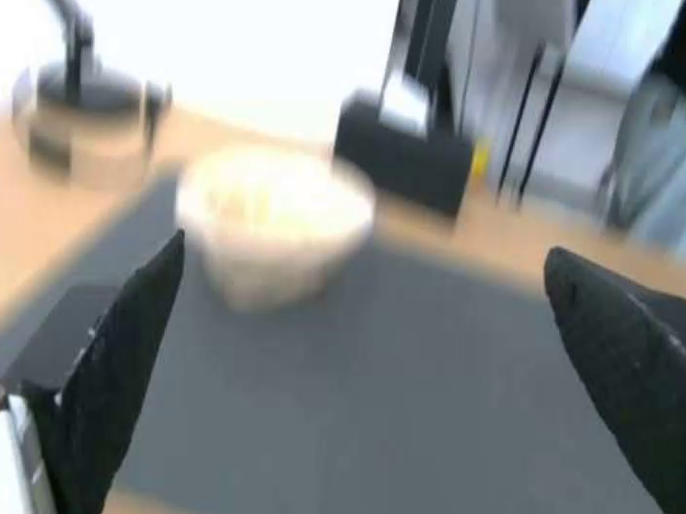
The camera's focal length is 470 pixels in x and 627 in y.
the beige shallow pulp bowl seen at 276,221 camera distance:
19.5 in
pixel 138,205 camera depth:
20.3 in
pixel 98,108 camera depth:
25.3 in
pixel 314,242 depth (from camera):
16.2 in
